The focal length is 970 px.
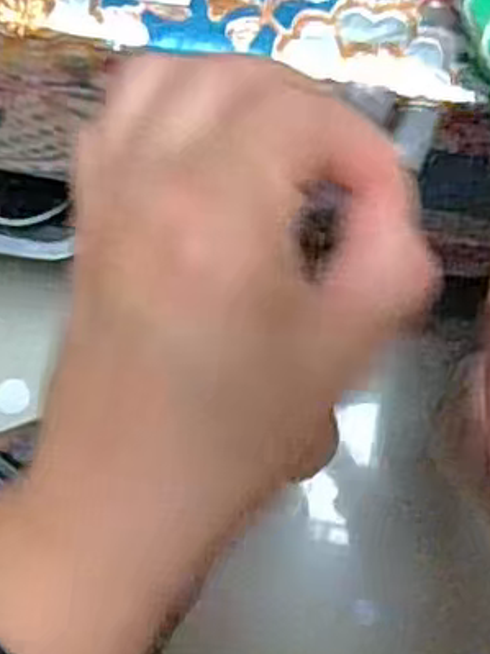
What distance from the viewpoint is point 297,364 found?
20.3 centimetres

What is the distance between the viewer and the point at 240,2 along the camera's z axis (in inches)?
12.18

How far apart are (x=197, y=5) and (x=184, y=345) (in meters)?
0.160

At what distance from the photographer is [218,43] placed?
30.8 centimetres

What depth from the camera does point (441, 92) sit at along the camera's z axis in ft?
1.003

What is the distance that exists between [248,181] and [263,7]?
14.0 cm

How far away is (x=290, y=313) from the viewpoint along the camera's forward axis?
19.8 centimetres

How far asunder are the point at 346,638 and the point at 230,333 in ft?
2.375

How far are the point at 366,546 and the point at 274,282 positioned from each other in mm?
707

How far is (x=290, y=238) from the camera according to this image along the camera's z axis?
19.5cm

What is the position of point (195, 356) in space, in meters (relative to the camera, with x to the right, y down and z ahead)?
(-0.010, 0.006, 0.188)

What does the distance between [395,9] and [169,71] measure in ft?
0.392

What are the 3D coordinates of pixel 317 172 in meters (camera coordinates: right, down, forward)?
(0.015, -0.032, 0.206)

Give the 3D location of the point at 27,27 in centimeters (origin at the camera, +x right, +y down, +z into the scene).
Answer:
(-6.9, -9.4, 30.8)

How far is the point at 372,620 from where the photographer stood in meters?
0.846

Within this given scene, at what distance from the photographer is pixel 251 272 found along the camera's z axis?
190 mm

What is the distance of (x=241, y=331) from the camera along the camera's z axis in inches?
7.54

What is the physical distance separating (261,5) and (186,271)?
0.155m
